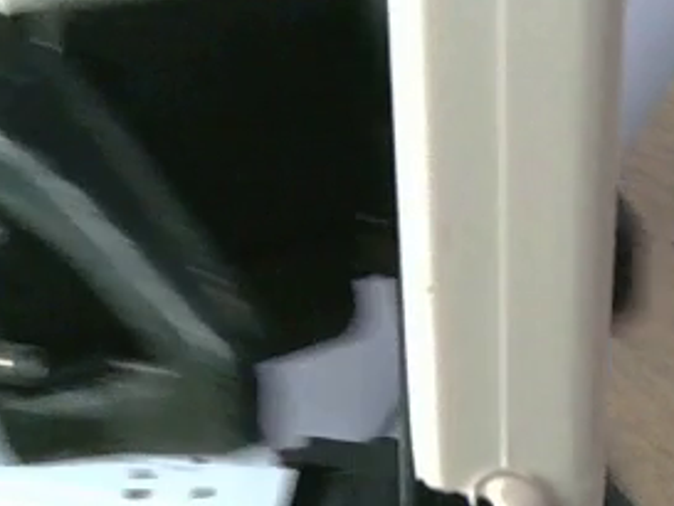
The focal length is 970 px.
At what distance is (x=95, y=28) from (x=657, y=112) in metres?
0.560

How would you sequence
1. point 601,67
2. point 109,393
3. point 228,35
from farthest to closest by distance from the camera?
point 228,35 > point 109,393 > point 601,67

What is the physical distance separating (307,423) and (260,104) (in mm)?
619

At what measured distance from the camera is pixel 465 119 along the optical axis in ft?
0.177

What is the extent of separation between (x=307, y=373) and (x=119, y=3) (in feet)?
2.009

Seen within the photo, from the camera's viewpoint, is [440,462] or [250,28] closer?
[440,462]

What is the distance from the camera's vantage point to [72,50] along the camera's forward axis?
0.152 m

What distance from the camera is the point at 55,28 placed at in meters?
0.147

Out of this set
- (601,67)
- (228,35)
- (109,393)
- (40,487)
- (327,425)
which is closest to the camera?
(601,67)

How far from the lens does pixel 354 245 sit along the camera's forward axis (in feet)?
0.603

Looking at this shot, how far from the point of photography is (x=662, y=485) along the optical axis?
1.471ft

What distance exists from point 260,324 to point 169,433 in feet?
0.103

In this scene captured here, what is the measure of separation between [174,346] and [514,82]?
0.238 ft

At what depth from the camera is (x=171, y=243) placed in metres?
0.113

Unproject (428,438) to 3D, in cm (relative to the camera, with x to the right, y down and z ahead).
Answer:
(0.6, 1.2, 6.1)

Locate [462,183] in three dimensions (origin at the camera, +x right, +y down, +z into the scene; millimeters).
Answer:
(7, -4, 55)

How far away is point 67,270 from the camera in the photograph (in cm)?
15.2

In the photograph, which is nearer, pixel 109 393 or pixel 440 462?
pixel 440 462

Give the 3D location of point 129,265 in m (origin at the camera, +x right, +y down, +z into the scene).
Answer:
(-0.024, 0.002, 0.116)

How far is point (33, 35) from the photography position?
5.69 inches

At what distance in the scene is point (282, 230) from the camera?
0.583 feet
